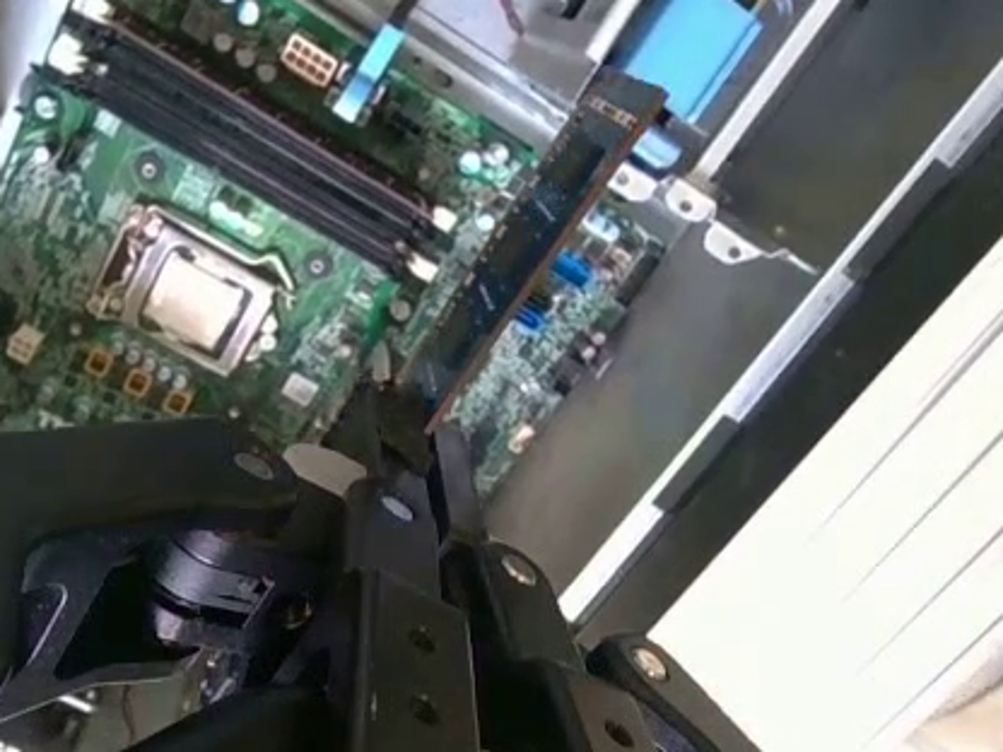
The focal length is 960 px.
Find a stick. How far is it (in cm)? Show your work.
Location: (529, 249)
Edge pixels: (417, 386), (639, 80)
Size in the image = sqrt((639 - 417)^2 + (386 - 80)^2) = 378 px
Physical size ≈ 5.8 cm
Distance = focal length * physical size / size in the image = 960 * 5.8 / 378 = 14.7 cm
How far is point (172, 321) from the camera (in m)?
0.396
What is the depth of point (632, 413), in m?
0.349
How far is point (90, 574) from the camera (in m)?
0.092
